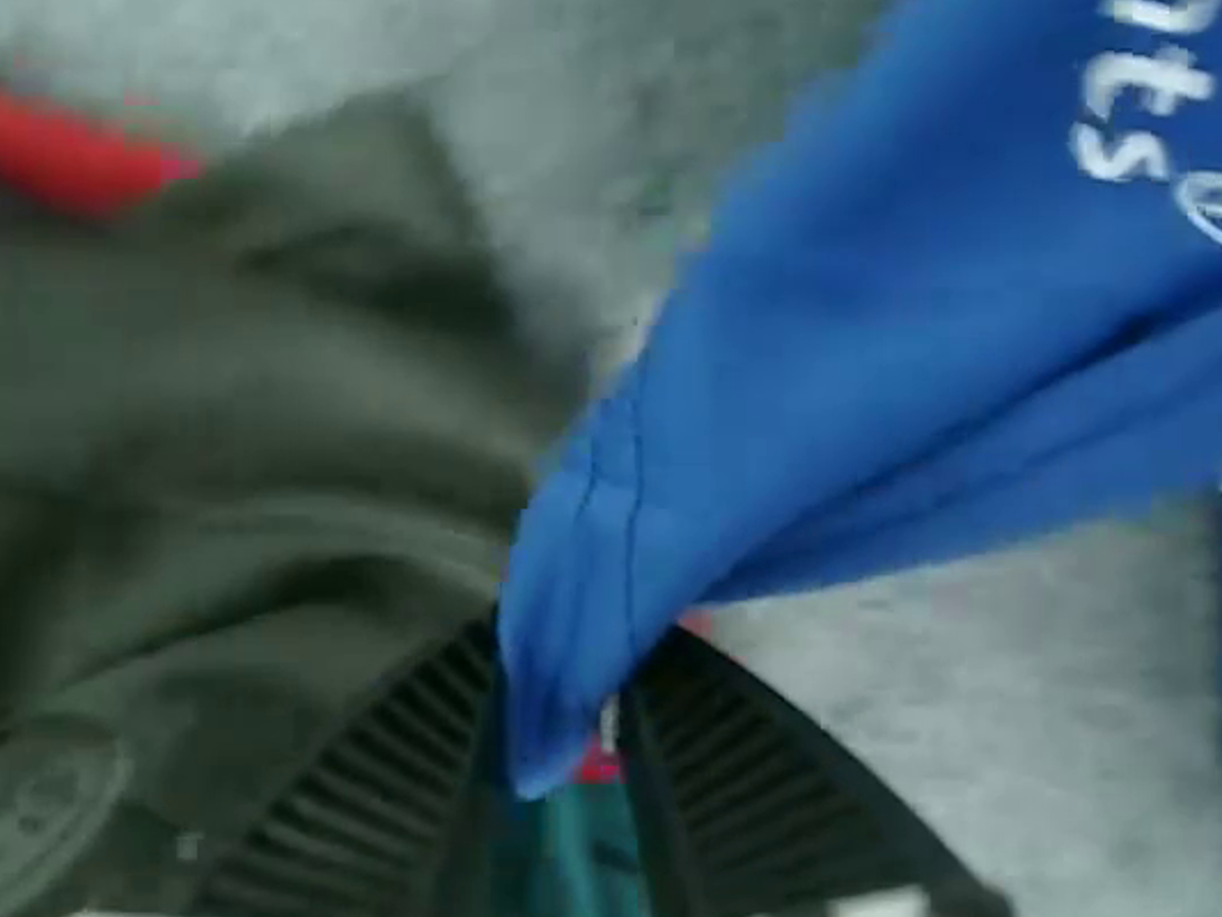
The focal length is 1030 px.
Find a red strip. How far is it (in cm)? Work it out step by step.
Location: (44, 145)
Endpoints: (26, 193), (54, 108)
Size in the image = sqrt((54 - 26)^2 + (193 - 108)^2) = 89 px
Physical size: about 1.5 cm
Depth = focal length * physical size / size in the image = 1030 * 1.5 / 89 = 17.4 cm
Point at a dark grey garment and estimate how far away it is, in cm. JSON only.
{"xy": [177, 459], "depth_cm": 14.3}
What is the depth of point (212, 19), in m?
0.170
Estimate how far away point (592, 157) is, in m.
0.173
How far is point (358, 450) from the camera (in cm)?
15.2
